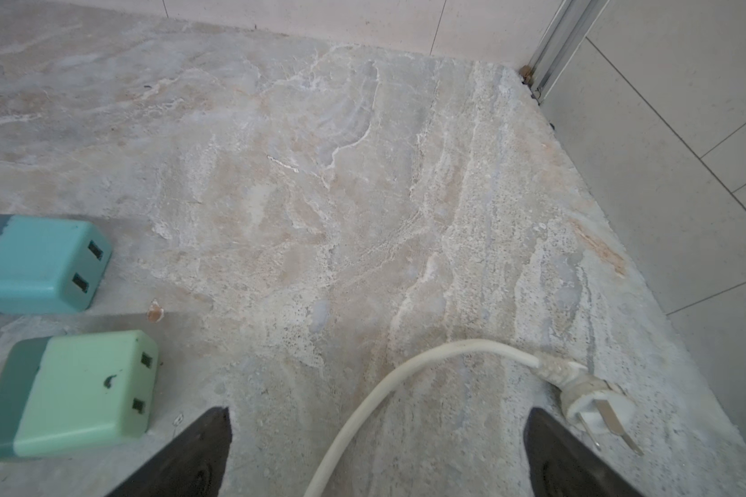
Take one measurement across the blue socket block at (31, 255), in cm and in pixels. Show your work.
Real span ~ 4.4 cm
Edge pixels: (28, 313), (34, 217)
Span in the image = sqrt((34 - 28)**2 + (313 - 217)**2) = 96 px
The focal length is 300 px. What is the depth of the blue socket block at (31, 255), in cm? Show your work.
Distance = focal length * real span / span in the image = 300 * 4.4 / 96 = 13.8 cm
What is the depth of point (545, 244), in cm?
23.9
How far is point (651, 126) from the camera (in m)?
0.299
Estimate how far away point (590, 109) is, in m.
0.362
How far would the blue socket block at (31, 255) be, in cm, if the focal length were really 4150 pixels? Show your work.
Distance = focal length * real span / span in the image = 4150 * 4.4 / 96 = 190.2 cm
